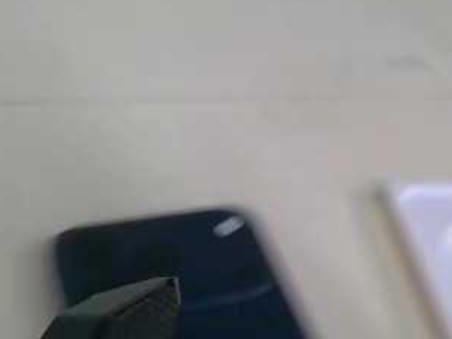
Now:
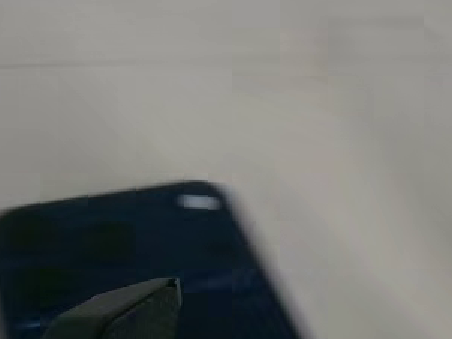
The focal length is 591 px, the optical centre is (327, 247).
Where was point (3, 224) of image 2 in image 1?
[67, 242]
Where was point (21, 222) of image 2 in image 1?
[81, 242]
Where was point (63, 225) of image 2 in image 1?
[116, 245]
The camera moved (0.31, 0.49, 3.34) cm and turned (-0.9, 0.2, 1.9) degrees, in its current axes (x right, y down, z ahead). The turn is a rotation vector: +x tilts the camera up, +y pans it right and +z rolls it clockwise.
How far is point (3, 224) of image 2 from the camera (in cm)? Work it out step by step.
Match in image 1: (67, 242)
Lens distortion: too large to triangulate
Depth by eye ≈ 17.2 cm
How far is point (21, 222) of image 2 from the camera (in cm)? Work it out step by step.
Match in image 1: (81, 242)
Lens distortion: small
Corrected for the turn = (81, 242) rotated by (0.9, -0.2, -1.9) degrees = (78, 241)
Shift in x = 78 - 21 = 57 px
Pixels from centre = 78 - 327 = -249 px
Depth = (focal length * move right - pixels from centre * move ahead) / shift = (591 * 0.31 - (-249) * 3.34) / 57 = (183.21 - (-831.66)) / 57 = 1014.87 / 57 = 17.8 cm
